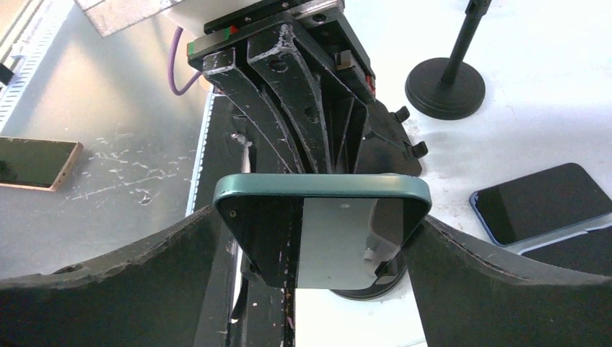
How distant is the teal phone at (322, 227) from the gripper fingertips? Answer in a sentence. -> The gap between the jaw tips and the teal phone at (322, 227) is about 35 mm.
